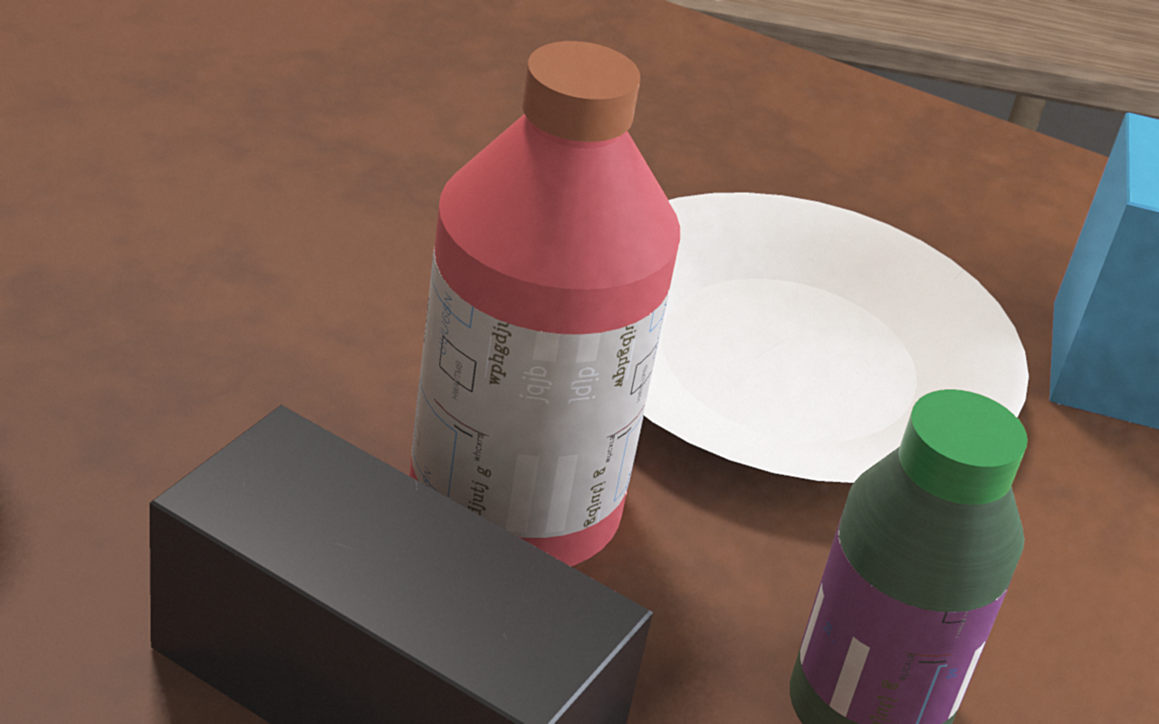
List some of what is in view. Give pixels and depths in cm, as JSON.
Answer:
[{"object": "bottle", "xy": [915, 570], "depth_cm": 46.5}]

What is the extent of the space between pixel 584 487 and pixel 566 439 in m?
0.02

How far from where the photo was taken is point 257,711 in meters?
0.49

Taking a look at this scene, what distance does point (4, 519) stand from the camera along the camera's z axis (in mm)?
536

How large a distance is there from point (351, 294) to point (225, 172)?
0.09m

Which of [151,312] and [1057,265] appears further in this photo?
[1057,265]

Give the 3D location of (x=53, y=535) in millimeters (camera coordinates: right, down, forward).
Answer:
(-155, 51, 534)

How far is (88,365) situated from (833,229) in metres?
0.28

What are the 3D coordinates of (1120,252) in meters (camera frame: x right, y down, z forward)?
(0.182, -0.037, 0.610)

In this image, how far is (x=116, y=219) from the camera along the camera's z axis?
2.166 feet

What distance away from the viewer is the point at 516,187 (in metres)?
0.48

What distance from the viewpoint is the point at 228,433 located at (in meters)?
0.58

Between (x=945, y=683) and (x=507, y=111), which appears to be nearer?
(x=945, y=683)

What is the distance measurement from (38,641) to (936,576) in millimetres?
245

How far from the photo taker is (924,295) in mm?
673

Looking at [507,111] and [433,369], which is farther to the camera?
[507,111]

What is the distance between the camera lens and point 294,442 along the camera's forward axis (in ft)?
1.63

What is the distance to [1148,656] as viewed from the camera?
0.56 m
